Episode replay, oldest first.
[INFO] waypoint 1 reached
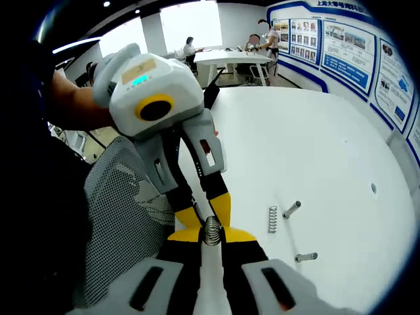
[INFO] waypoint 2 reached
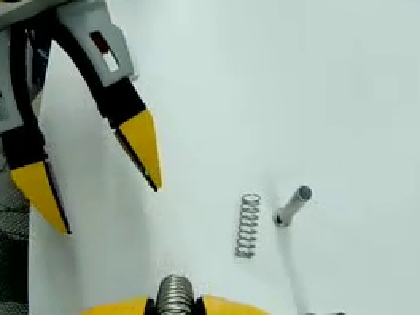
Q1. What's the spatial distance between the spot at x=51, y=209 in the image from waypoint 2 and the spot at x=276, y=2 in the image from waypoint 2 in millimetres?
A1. roughly 397 mm

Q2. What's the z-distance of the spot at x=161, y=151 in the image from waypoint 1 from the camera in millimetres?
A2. roughly 126 mm

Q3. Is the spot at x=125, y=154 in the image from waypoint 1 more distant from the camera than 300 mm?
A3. no

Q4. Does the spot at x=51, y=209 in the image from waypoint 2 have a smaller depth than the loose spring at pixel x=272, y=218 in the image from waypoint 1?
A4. yes

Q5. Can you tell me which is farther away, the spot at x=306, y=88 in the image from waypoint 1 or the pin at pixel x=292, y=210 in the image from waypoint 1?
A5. the spot at x=306, y=88 in the image from waypoint 1

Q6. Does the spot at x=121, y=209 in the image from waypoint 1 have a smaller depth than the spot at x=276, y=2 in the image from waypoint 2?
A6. yes

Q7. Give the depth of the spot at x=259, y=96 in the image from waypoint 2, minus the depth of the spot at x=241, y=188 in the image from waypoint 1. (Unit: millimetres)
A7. 60 mm

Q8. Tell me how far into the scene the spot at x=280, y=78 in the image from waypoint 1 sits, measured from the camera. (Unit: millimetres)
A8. roughly 2834 mm

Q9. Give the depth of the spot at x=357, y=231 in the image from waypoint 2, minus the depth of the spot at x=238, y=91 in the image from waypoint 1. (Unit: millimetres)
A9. -332 mm

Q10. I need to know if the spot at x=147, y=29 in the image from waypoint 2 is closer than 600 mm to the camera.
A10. yes

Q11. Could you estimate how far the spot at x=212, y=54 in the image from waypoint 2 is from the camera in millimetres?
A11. roughly 364 mm

